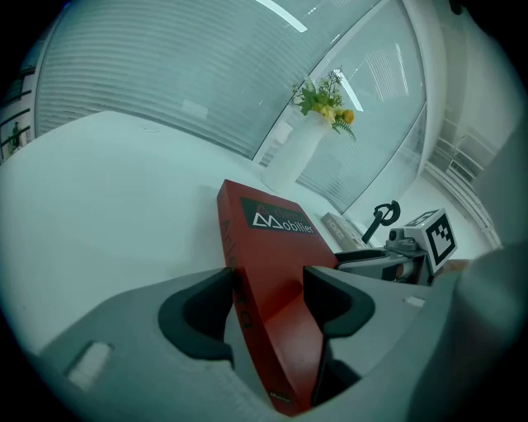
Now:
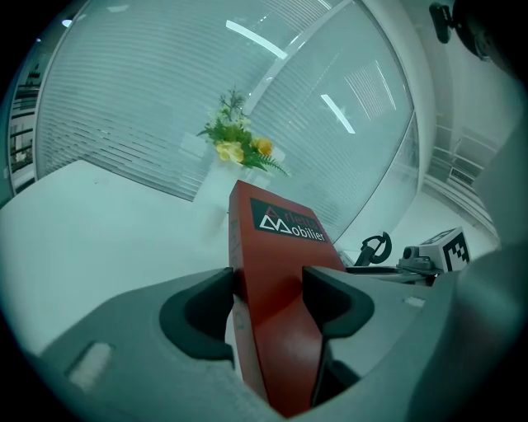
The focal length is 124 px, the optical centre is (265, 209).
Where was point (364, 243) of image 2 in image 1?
[375, 209]
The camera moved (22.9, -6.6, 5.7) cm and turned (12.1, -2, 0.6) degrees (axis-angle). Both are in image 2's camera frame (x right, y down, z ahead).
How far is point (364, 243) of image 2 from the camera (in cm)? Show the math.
Same point in image 1: (375, 209)
Lens distortion: too large to triangulate
Estimated depth ≈ 61.4 cm
